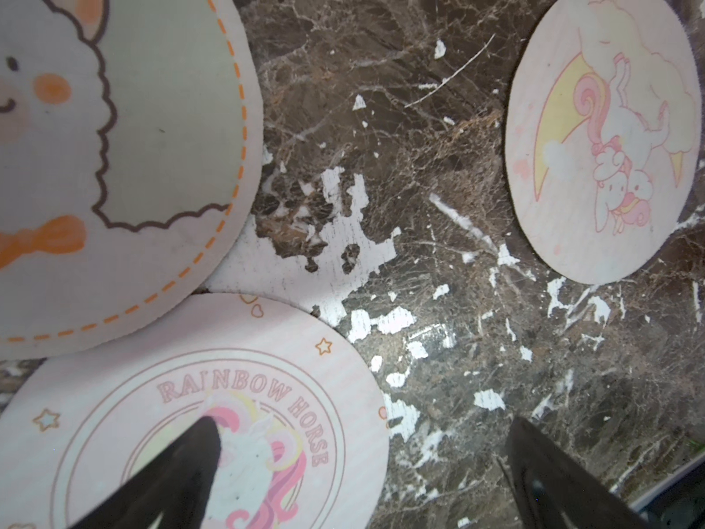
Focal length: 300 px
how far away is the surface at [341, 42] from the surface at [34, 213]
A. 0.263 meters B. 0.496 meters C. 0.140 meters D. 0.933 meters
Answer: C.
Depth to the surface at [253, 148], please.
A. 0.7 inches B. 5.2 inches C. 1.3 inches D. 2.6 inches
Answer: B.
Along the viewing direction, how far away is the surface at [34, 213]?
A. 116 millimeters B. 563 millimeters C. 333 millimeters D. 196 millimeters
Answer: A.
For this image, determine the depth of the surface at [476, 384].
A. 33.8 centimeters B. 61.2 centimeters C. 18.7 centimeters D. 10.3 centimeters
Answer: C.
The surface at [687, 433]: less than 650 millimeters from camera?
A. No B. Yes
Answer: B.
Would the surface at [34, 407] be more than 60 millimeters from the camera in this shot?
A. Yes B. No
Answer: A.
